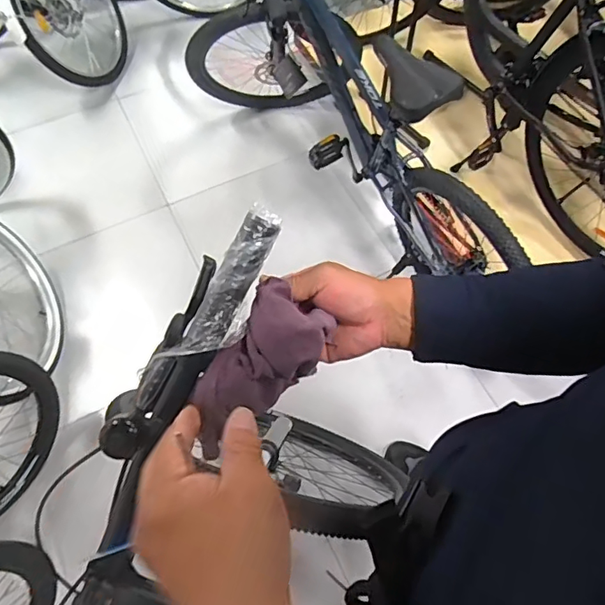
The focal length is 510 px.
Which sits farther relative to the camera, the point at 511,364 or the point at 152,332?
the point at 152,332

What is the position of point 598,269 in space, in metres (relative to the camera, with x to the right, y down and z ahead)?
(0.270, -0.030, 0.440)

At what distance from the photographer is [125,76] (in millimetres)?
2028

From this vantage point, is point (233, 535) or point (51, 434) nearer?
point (233, 535)

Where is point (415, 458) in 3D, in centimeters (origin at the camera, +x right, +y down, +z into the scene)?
(31.2, 41.5, 137.9)

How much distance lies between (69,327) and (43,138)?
0.744 metres

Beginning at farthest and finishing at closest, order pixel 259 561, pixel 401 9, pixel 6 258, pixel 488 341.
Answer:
1. pixel 401 9
2. pixel 6 258
3. pixel 488 341
4. pixel 259 561

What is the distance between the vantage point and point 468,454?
1.357ft

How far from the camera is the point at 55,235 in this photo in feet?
5.893

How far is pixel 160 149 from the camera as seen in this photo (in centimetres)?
193.9

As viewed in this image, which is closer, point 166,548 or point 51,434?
point 166,548

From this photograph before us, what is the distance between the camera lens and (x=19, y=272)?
5.267 ft

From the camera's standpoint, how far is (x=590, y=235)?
1.471 m

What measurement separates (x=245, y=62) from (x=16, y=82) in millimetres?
1245

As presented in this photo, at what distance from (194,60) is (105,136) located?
1.866 ft

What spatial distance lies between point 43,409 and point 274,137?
4.005 feet

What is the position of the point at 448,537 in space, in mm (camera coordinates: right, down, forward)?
(106, 166, 368)

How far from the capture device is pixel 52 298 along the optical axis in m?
1.633

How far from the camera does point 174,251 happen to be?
6.181 ft

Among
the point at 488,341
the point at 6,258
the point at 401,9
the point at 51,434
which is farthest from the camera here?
the point at 401,9

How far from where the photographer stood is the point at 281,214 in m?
1.816

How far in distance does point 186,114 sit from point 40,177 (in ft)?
1.940

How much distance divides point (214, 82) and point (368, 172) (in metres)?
0.712
